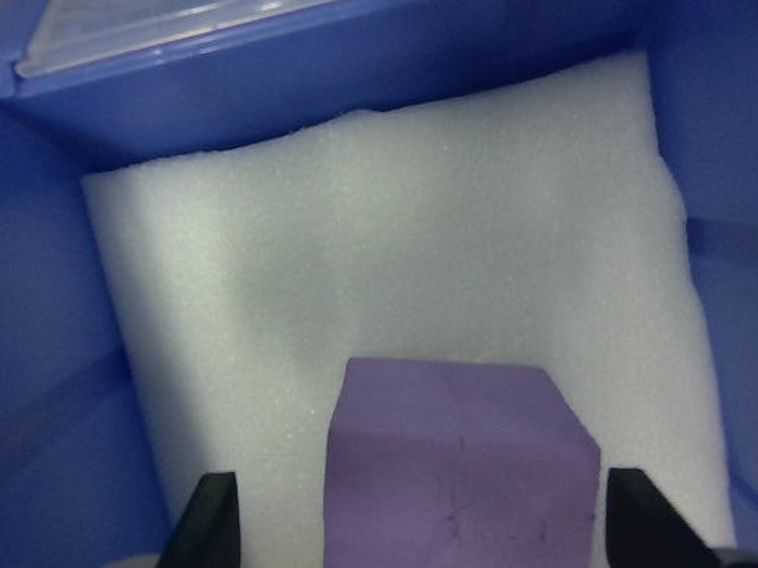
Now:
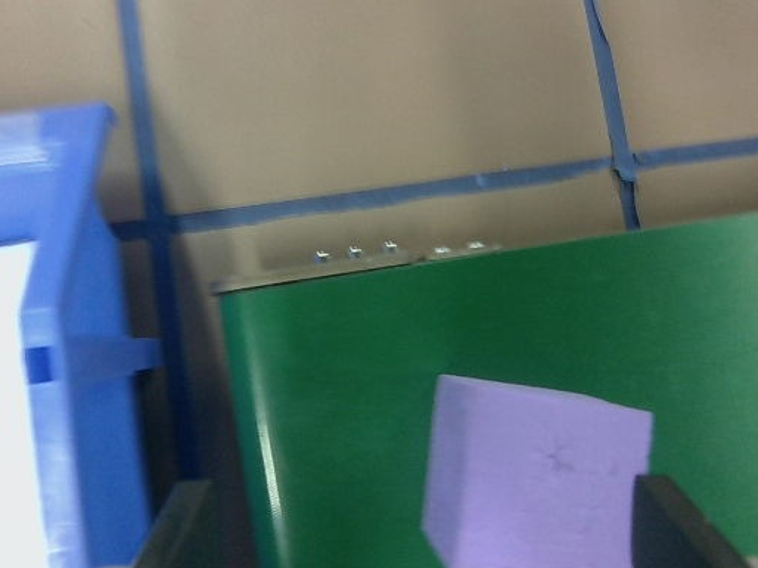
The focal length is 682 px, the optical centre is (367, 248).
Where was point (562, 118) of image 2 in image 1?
out of view
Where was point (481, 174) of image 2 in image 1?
out of view
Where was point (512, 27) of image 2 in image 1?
out of view
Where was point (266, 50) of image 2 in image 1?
out of view
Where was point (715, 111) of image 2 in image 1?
out of view
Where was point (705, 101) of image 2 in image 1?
out of view
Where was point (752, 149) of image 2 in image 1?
out of view
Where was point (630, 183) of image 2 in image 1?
out of view
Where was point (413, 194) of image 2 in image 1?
out of view
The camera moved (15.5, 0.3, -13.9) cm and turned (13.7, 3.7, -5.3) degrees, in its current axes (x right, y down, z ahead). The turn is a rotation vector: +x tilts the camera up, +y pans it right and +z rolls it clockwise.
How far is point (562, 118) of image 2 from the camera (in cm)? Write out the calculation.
Same point in image 1: out of view, so can't triangulate
Estimated depth: about 37.9 cm
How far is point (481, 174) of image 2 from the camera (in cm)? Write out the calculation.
Same point in image 1: out of view, so can't triangulate
Estimated depth: about 36.4 cm
